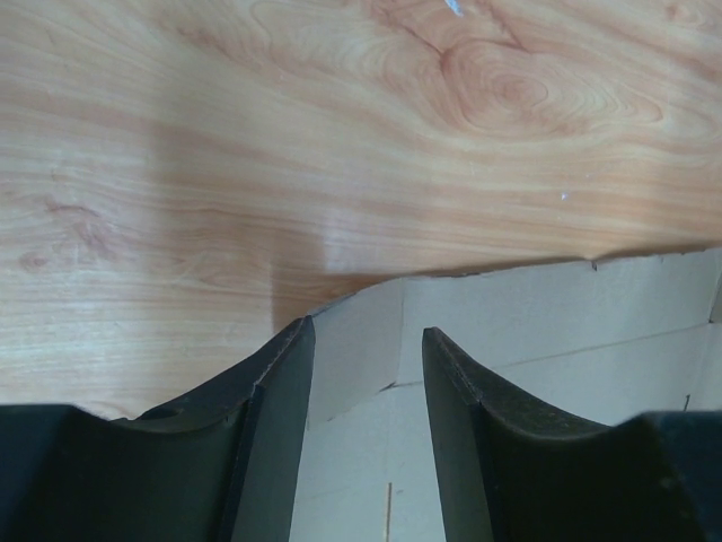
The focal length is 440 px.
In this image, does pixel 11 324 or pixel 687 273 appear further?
pixel 687 273

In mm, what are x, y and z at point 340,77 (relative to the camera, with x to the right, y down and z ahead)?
(-11, -79, 175)

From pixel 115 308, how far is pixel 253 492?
0.389 ft

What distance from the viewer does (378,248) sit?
202 millimetres

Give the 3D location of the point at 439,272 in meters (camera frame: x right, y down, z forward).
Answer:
(0.035, -0.001, 0.219)

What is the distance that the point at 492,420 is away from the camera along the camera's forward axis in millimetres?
70

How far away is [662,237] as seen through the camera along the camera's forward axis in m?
0.281

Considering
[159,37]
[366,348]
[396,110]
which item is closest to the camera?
[159,37]

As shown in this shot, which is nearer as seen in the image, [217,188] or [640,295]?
[217,188]

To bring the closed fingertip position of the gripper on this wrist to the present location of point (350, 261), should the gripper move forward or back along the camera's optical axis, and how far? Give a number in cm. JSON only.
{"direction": "forward", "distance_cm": 4.9}

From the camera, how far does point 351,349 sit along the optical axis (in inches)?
8.12

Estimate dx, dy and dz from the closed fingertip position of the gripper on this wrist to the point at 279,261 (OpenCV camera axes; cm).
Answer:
(-3.7, -2.4, 3.6)

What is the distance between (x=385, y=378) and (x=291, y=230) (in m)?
0.088

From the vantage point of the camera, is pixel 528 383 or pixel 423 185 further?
pixel 528 383

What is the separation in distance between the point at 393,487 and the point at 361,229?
14.5cm

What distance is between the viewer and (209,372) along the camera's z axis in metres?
0.186

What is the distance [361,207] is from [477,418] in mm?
133

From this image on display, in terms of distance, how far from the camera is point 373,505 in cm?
23.9

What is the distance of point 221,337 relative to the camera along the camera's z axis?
184mm

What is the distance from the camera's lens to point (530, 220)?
23.3 cm

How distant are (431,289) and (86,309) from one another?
0.147 meters

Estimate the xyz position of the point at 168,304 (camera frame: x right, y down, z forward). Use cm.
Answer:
(-7.8, 1.1, 17.3)

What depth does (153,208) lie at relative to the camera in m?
0.161

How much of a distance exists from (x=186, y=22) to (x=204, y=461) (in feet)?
0.496

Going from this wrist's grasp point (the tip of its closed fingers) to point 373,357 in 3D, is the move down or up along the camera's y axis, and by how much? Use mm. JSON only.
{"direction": "down", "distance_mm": 21}

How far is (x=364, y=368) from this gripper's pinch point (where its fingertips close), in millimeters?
68

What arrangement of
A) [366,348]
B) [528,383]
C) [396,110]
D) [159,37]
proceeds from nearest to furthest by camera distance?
[159,37] < [396,110] < [366,348] < [528,383]
